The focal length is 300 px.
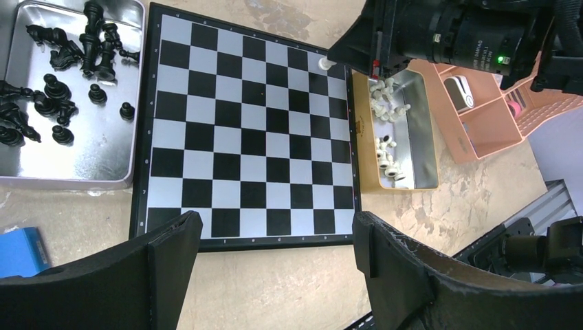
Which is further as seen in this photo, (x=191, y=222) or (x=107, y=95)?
(x=107, y=95)

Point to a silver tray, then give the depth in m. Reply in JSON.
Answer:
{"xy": [103, 158], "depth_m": 0.298}

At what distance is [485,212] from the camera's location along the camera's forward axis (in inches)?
21.68

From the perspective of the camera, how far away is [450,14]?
25.4 cm

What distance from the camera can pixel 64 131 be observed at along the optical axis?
0.920ft

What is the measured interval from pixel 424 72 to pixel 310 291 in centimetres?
41.4

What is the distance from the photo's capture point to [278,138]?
373 millimetres

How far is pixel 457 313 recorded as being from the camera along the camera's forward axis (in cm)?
6.0

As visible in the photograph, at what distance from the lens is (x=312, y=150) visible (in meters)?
0.391

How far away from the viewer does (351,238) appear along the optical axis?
392mm

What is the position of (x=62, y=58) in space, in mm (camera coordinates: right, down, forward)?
(-235, -110, 294)

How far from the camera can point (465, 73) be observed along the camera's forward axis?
1.692 feet

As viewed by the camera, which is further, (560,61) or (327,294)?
(327,294)

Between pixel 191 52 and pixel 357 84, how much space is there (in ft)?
0.758

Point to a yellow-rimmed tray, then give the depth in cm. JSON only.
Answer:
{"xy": [419, 137], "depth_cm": 47.9}

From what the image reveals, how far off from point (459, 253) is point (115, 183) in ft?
1.701

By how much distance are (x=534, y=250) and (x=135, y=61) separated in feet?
2.118

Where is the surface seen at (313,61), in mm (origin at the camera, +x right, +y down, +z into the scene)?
(26, -152, 421)

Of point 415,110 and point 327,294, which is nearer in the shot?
point 327,294
